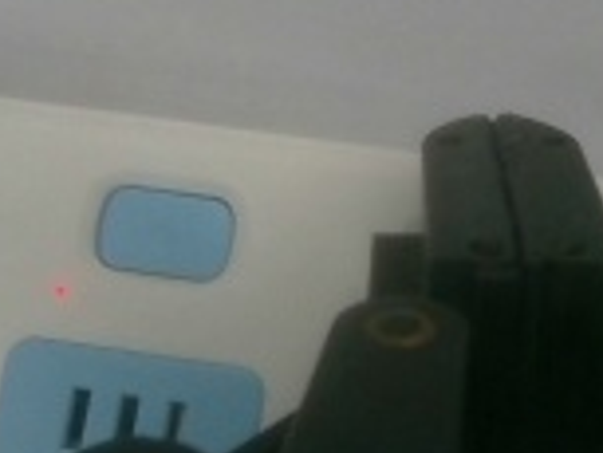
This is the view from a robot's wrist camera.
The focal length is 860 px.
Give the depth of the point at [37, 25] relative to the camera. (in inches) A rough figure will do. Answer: The point at [37, 25] appears at a camera distance of 6 inches.
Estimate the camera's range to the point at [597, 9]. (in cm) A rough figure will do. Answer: Looking through the camera, the point at [597, 9] is about 14 centimetres away.
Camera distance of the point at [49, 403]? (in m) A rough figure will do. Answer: The camera is separated from the point at [49, 403] by 0.12 metres.
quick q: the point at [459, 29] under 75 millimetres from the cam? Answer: No
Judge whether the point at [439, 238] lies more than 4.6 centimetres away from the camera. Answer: Yes
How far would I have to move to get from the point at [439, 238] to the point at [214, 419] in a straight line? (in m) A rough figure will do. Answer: Measured point to point, the point at [439, 238] and the point at [214, 419] are 0.05 metres apart.
